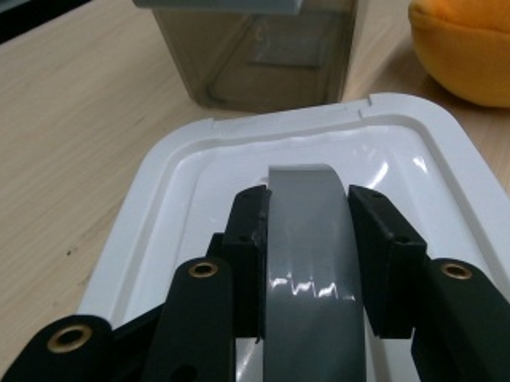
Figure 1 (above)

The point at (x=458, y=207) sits 18 cm from the camera.
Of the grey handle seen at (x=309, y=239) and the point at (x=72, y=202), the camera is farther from the point at (x=72, y=202).
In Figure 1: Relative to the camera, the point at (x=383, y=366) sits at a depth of 12 cm.
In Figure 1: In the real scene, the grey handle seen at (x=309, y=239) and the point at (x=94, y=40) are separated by 40 cm, point to point.
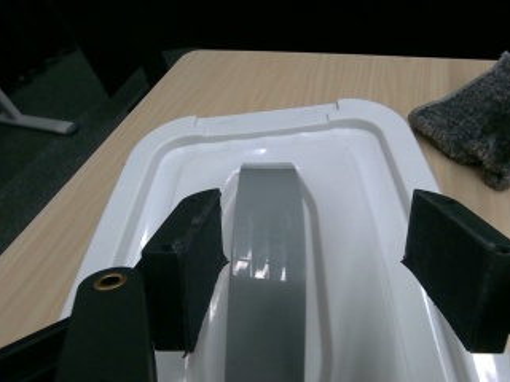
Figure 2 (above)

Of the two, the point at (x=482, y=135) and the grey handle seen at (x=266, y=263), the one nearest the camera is the grey handle seen at (x=266, y=263).
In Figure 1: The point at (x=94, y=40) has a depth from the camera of 39 cm.
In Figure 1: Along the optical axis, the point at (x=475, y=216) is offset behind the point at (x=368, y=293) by 8 cm.
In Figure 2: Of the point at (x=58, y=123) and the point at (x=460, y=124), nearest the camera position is the point at (x=460, y=124).
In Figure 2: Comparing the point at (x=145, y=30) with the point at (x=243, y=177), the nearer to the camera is the point at (x=243, y=177).
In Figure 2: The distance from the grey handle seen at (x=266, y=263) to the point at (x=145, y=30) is 158 cm.
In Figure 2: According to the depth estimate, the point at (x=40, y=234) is 37 cm from the camera.
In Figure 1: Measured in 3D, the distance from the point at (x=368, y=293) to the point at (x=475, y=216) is 11 cm.
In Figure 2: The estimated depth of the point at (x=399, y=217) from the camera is 16 cm.
